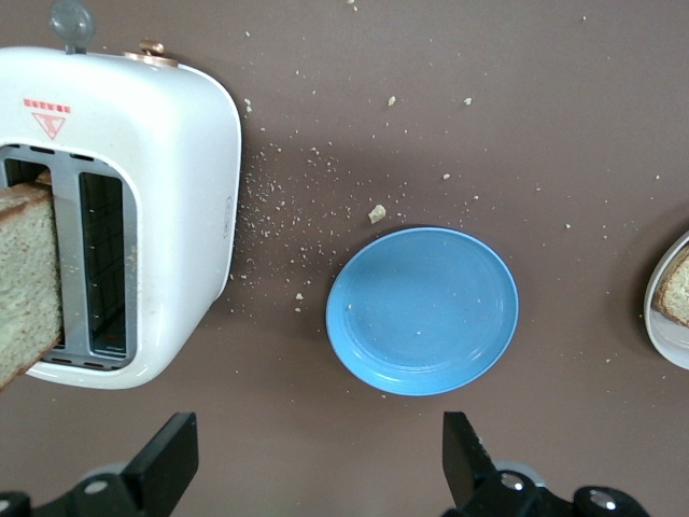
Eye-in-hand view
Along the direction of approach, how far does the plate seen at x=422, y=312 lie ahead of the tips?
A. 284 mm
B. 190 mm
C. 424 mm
A

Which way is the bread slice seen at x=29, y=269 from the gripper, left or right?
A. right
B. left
B

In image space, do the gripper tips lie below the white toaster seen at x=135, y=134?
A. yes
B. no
A

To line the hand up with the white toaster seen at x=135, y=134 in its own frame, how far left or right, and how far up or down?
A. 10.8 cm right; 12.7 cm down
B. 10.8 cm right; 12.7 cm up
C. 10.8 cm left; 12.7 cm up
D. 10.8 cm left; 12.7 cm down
C

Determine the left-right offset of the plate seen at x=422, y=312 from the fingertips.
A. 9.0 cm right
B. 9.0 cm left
A

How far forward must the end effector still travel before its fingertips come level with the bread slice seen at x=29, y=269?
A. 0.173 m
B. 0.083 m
B

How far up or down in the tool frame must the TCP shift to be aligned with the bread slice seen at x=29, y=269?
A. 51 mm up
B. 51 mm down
A

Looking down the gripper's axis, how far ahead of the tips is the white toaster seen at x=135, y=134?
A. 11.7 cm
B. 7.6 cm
B

